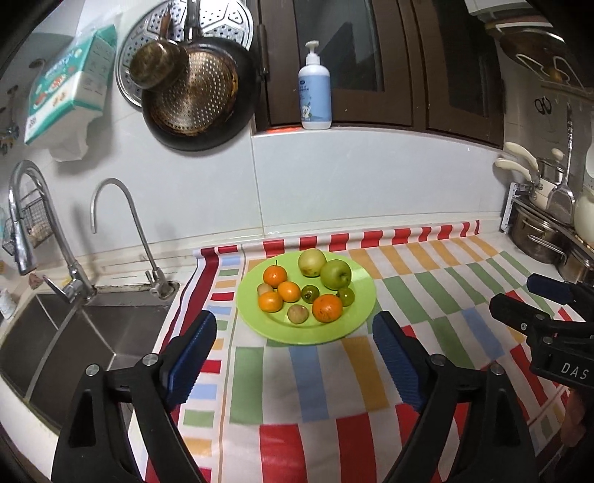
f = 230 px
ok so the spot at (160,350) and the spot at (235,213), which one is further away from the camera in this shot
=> the spot at (235,213)
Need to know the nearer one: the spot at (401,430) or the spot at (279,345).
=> the spot at (401,430)
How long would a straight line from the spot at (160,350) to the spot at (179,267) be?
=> roughly 23.6 centimetres
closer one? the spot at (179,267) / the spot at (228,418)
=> the spot at (228,418)
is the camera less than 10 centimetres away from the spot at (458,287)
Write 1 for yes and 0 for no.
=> 0
